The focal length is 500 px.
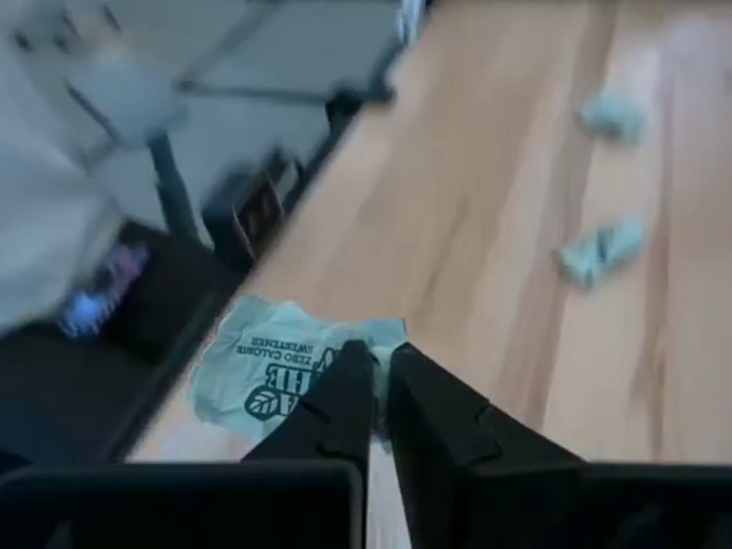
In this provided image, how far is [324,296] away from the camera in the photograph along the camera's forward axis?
0.300 m

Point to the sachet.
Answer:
(296, 366)

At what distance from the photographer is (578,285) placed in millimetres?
282

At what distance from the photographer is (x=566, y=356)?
0.254 meters

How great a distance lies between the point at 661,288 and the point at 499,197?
0.110m

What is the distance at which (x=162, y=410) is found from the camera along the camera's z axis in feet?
0.850

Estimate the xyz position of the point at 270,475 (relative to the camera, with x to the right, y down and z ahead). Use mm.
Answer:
(-7, 14, 34)

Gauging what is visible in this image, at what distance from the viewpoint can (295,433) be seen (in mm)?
64

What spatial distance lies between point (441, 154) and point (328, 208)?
0.095 m

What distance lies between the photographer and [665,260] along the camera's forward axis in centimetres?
28.5

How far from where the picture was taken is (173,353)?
287 millimetres

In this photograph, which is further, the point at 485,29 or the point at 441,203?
the point at 485,29

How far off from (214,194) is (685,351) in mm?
272

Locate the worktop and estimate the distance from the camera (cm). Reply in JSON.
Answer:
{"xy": [478, 200], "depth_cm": 33.7}

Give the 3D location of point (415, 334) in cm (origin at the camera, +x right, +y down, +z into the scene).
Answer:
(2.6, 3.3, 27.4)

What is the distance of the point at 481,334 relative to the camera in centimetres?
26.9

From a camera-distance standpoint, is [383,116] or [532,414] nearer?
[532,414]

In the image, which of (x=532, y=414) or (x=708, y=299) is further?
(x=708, y=299)

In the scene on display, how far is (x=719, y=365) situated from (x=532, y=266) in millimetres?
98

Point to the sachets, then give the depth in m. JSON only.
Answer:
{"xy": [600, 247], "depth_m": 0.296}
